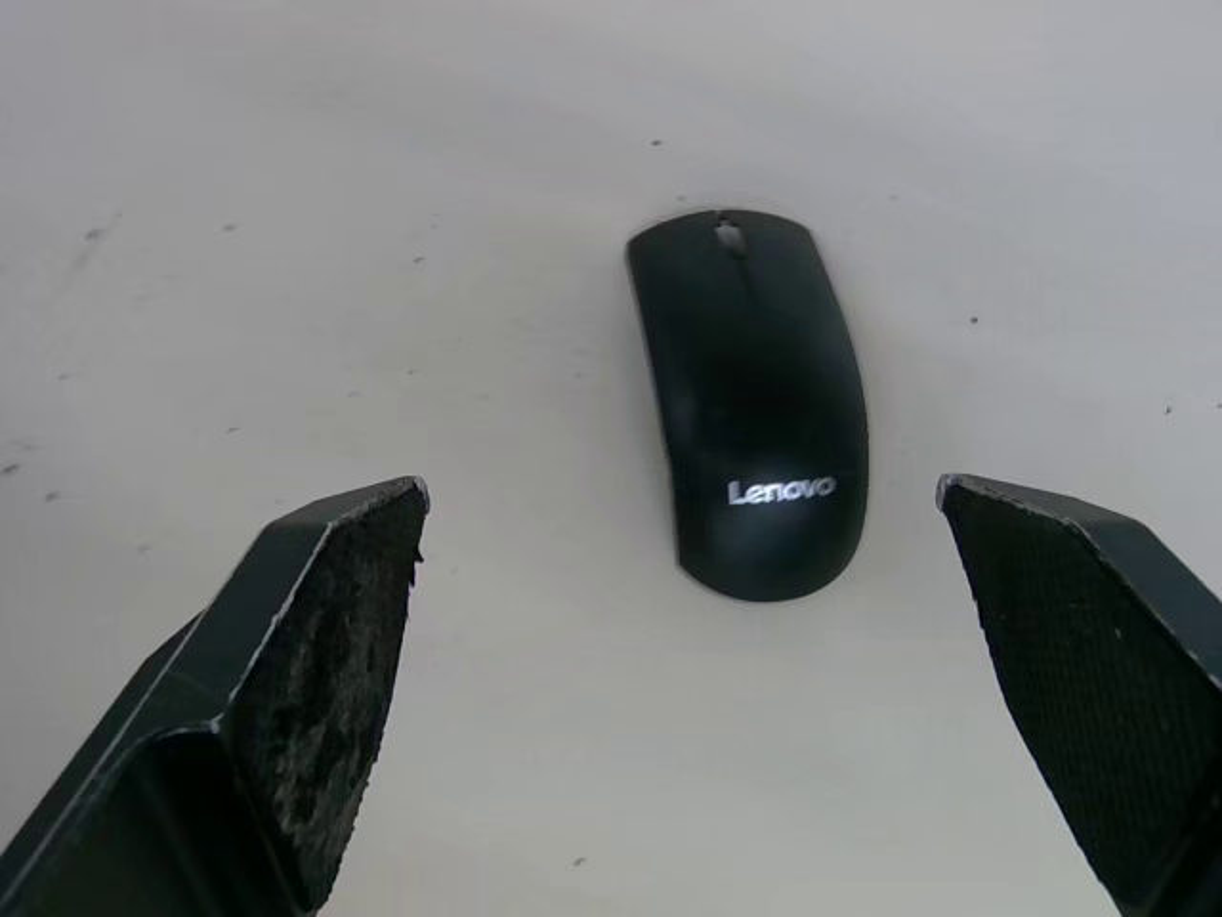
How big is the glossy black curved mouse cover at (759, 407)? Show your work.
Physical span ≈ 10.6 cm
Edge pixels: (726, 212), (791, 596)
Apparent span = √((791 - 726)² + (596 - 212)²) = 389 px
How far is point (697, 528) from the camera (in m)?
0.18
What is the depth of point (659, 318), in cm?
19.2
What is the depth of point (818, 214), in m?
0.22
